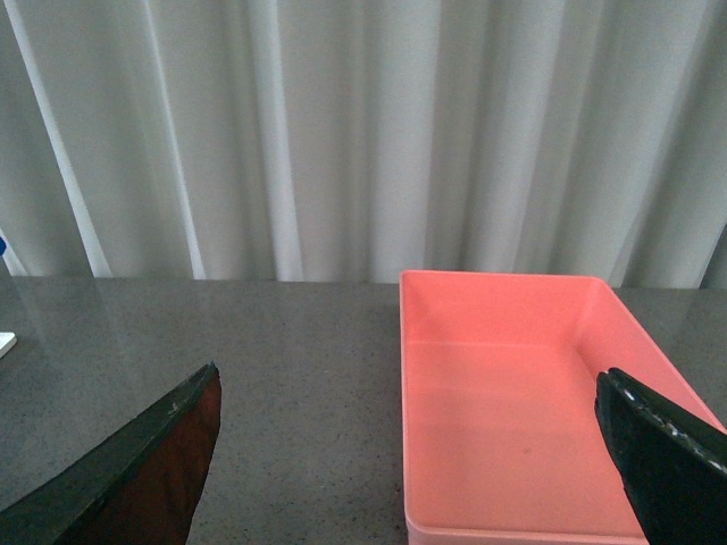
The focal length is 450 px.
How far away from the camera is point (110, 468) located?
0.224ft

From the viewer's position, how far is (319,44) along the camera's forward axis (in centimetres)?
57.3

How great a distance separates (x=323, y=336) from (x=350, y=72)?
0.36 meters

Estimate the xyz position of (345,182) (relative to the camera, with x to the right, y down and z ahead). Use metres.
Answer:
(-0.027, -0.144, 0.682)

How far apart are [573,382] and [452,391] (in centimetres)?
14.6

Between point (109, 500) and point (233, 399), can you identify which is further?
point (233, 399)

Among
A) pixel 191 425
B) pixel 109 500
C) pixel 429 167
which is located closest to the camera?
pixel 109 500

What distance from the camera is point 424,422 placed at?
0.47m

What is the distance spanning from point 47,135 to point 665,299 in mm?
966

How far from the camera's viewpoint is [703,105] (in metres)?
0.60

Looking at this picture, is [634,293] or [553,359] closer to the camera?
[553,359]

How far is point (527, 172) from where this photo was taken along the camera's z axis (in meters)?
0.62

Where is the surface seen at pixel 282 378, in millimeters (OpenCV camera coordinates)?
(-97, 120, 537)

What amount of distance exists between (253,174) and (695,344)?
66.6 centimetres

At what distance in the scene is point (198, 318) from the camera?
64.4cm

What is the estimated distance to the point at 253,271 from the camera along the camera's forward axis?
0.78m

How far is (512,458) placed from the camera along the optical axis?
0.43 metres

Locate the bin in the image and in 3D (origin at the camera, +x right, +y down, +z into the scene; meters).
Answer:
[521, 397], at (0.178, 0.135, 0.506)
